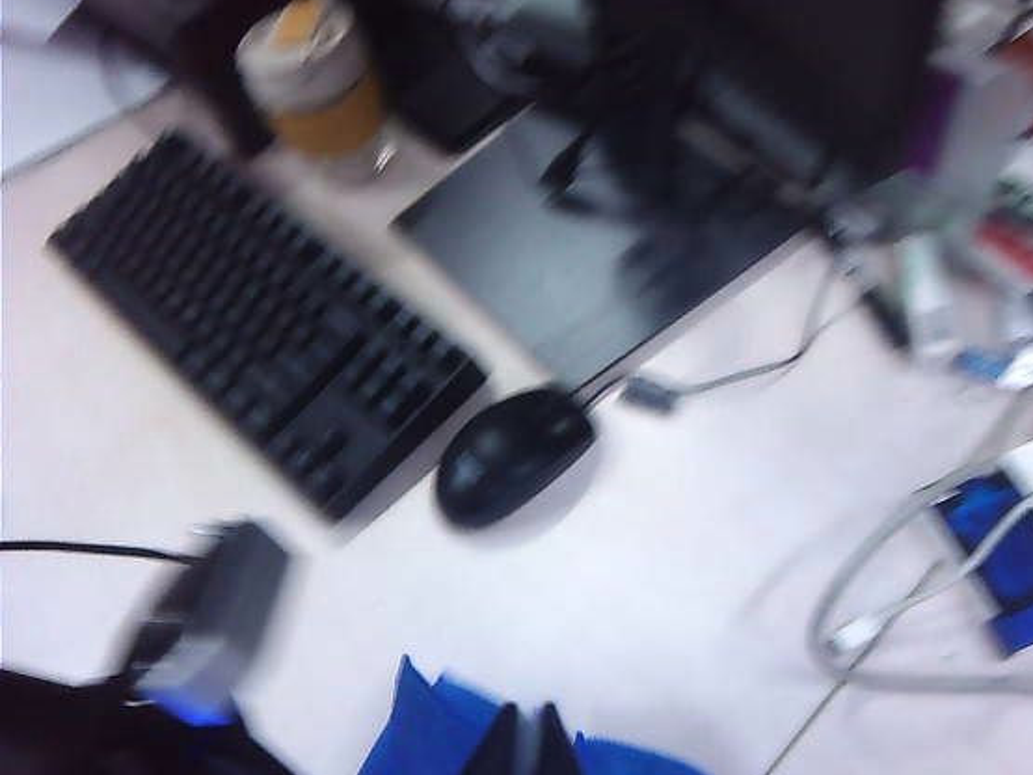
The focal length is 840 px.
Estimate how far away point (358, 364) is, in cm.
55.1
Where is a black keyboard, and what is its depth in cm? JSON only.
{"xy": [324, 369], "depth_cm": 55.4}
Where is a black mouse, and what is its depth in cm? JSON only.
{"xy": [527, 438], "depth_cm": 51.6}
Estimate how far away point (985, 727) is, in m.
0.433
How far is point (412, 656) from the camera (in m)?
0.485
